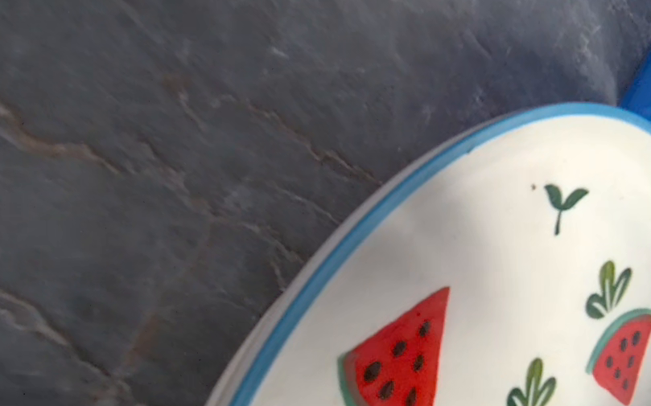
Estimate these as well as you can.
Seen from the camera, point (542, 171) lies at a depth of 132 millimetres.
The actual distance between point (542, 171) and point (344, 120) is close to 50 millimetres.
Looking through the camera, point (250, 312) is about 128 millimetres away.
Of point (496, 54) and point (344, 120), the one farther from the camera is point (496, 54).
